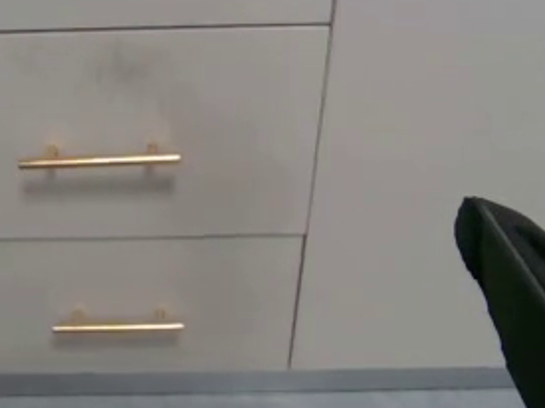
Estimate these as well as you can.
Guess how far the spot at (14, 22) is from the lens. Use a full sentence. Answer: Looking through the camera, the spot at (14, 22) is about 52.9 cm away.
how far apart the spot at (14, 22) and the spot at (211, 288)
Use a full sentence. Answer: Measured point to point, the spot at (14, 22) and the spot at (211, 288) are 36.4 cm apart.
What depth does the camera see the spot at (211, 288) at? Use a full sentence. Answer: Along the camera's viewing axis, the spot at (211, 288) is 74.7 cm out.
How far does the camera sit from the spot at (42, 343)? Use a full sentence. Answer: The camera is separated from the spot at (42, 343) by 78.3 cm.
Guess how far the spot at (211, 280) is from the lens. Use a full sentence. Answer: The spot at (211, 280) appears at a camera distance of 74.0 cm.
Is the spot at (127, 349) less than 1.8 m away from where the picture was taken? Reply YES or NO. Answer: YES.
